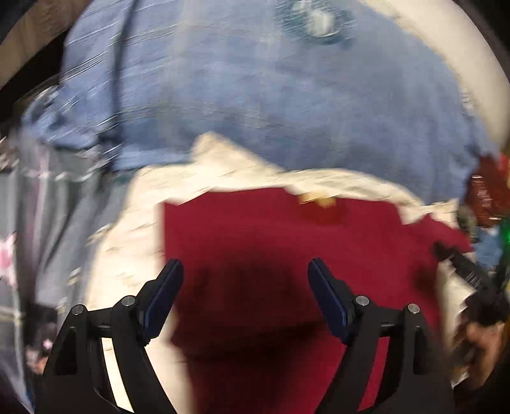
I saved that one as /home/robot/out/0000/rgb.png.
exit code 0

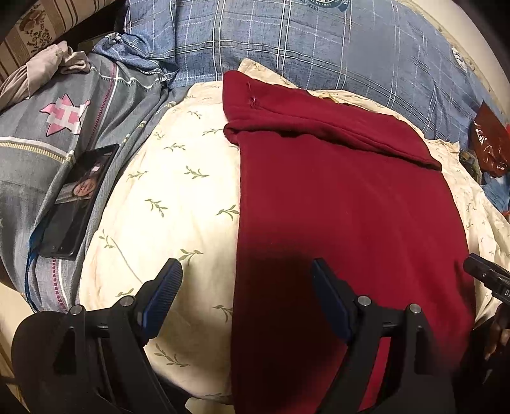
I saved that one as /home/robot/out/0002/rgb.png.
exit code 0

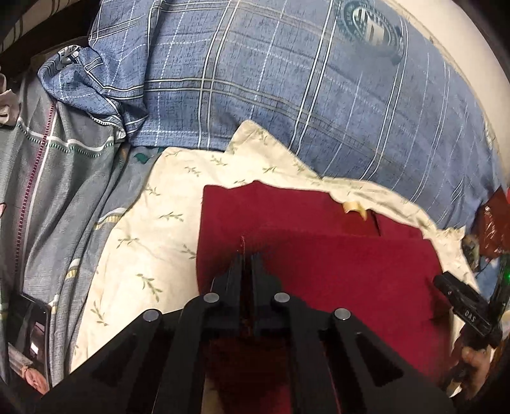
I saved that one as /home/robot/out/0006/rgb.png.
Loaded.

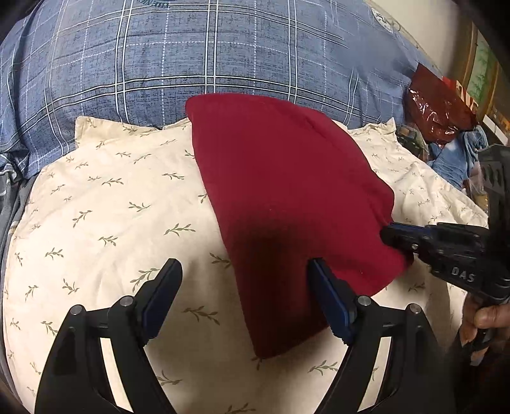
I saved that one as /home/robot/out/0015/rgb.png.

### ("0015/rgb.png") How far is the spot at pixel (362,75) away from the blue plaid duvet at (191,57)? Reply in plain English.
The distance from the spot at pixel (362,75) to the blue plaid duvet at (191,57) is 14.8 inches.

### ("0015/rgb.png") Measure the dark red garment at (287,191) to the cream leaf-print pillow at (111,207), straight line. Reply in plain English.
distance from the dark red garment at (287,191) to the cream leaf-print pillow at (111,207) is roughly 6.5 inches

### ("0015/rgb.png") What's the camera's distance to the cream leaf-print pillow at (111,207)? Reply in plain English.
The cream leaf-print pillow at (111,207) appears at a camera distance of 6.4 inches.

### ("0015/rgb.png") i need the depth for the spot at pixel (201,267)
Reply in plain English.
From the lens, the spot at pixel (201,267) is about 5.2 inches away.

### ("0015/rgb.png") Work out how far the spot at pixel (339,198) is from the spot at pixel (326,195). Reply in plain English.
A straight line from the spot at pixel (339,198) to the spot at pixel (326,195) would be 0.5 inches long.

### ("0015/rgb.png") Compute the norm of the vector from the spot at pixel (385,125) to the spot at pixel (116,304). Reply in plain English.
From the spot at pixel (385,125) to the spot at pixel (116,304) it is 24.6 inches.

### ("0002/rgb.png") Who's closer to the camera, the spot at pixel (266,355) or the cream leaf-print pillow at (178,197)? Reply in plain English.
Out of the spot at pixel (266,355) and the cream leaf-print pillow at (178,197), closest to the camera is the spot at pixel (266,355).

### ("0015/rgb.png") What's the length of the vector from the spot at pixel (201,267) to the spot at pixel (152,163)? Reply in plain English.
The spot at pixel (201,267) and the spot at pixel (152,163) sit about 5.6 inches from each other.

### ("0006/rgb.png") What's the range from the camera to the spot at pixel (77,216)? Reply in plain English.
The z-distance from the camera to the spot at pixel (77,216) is 6.0 inches.

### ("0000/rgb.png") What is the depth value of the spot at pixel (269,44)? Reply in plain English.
The spot at pixel (269,44) sits 9.3 inches from the camera.

